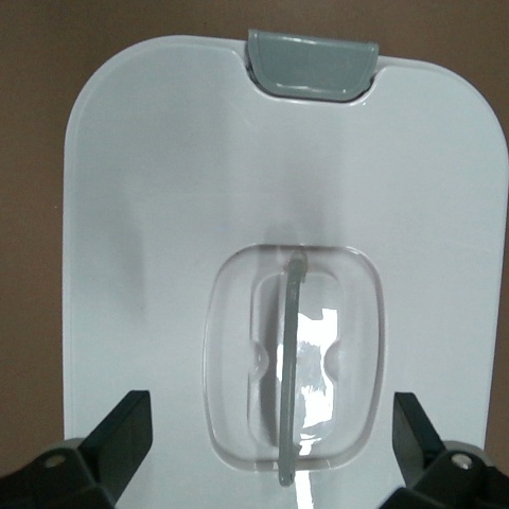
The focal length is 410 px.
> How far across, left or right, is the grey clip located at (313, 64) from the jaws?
2 centimeters right.
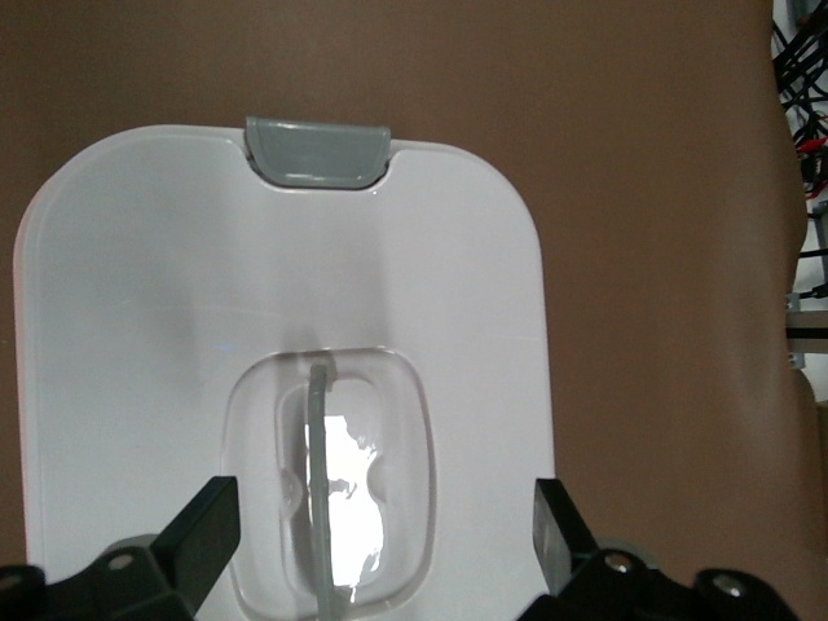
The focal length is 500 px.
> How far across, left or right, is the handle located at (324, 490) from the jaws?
3 centimeters left.
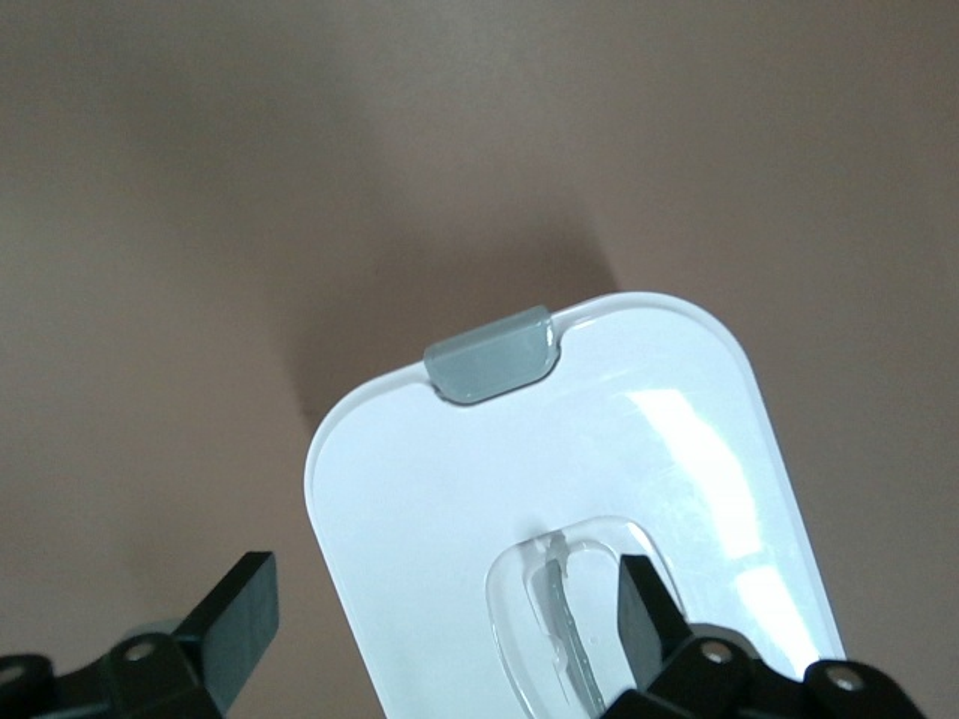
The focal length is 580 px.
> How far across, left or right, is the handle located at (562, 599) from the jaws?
5 centimeters right.
